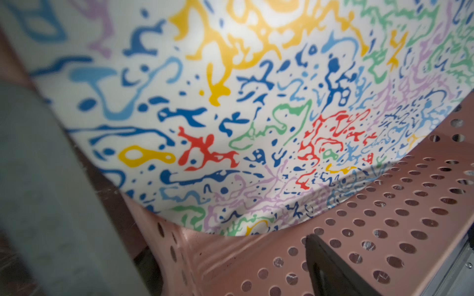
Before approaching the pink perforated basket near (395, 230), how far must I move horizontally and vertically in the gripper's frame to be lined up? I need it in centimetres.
Right 12.7 centimeters, down 2.7 centimeters.
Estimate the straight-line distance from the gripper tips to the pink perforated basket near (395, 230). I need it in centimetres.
13.2 centimeters.
